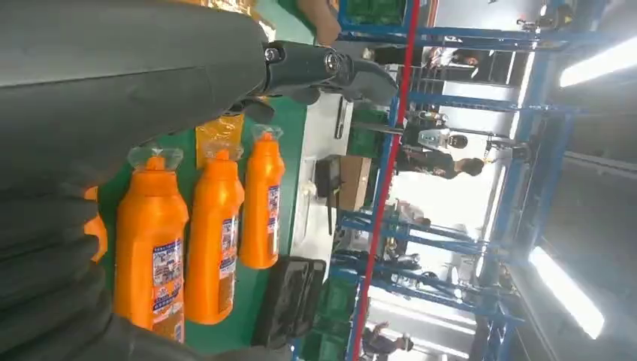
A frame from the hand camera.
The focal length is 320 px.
<question>Camera distance of point <113, 278>, in centimeters?</question>
<answer>about 37.6 centimeters</answer>
